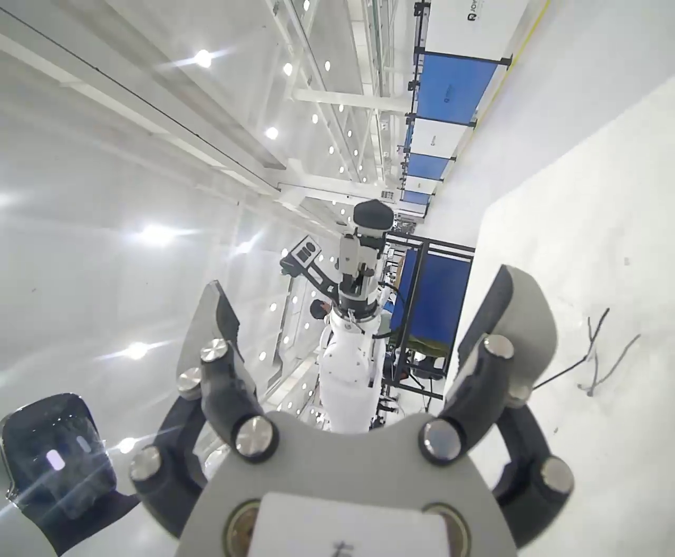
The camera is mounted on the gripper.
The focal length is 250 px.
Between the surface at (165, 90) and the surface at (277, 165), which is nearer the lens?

The surface at (165, 90).

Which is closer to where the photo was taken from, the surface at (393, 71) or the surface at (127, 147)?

The surface at (127, 147).

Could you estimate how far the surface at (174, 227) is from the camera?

Roughly 11.4 feet.

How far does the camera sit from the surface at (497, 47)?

Roughly 8.7 feet.

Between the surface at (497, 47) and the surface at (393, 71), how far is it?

Roughly 9.1 feet.

